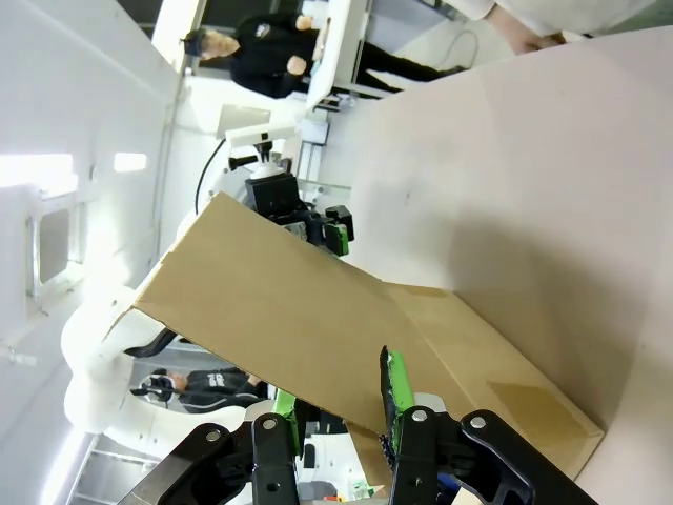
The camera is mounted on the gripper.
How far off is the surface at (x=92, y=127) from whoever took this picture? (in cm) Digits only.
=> 258.4
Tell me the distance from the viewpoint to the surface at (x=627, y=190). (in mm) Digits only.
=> 197
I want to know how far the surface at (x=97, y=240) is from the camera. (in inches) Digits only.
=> 120.5
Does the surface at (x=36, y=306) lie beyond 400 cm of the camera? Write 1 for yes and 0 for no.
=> 0
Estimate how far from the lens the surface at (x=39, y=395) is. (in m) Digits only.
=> 2.048
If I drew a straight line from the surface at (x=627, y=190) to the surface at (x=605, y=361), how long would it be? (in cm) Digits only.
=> 11.2
